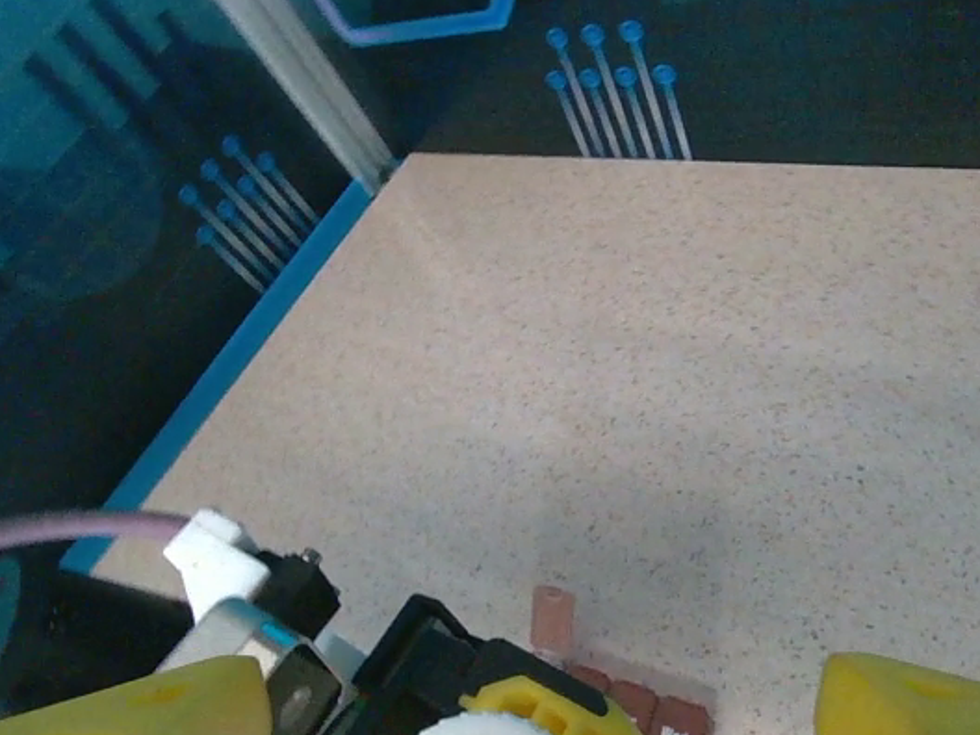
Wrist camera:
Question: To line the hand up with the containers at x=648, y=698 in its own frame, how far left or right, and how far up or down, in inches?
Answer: The gripper should go 2.4 inches to the right and 9.2 inches down.

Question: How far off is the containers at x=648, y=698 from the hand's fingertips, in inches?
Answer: Estimated at 12.8 inches.

